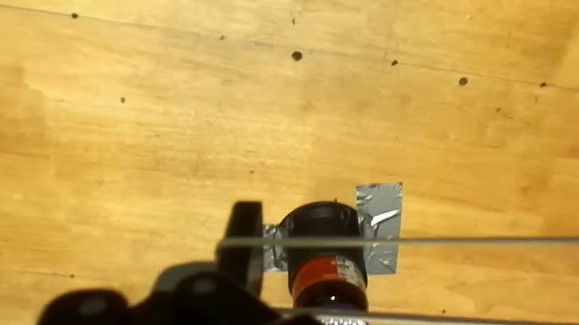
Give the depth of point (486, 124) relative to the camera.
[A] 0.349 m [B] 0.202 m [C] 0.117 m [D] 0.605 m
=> [D] 0.605 m
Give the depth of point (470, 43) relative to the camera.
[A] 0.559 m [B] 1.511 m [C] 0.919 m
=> [A] 0.559 m
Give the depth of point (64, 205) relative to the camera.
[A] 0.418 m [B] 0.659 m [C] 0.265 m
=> [B] 0.659 m
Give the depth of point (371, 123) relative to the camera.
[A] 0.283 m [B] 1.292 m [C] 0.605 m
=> [C] 0.605 m
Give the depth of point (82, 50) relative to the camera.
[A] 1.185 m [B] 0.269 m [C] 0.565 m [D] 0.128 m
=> [C] 0.565 m
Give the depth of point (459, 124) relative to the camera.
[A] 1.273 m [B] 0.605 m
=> [B] 0.605 m
